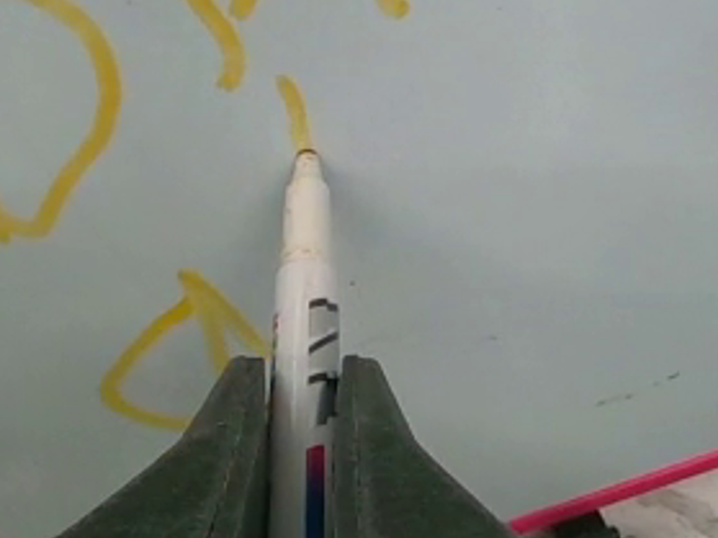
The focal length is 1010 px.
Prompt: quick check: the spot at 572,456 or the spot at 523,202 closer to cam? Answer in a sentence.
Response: The spot at 523,202 is closer.

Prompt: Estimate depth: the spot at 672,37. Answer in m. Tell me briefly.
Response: Estimated at 0.181 meters.

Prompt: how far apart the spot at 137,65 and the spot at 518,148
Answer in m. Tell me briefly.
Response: Looks like 0.071 meters.

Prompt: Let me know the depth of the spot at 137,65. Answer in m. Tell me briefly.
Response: Depth: 0.169 meters.

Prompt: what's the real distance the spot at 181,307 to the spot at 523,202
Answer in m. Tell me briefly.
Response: Close to 0.070 meters.

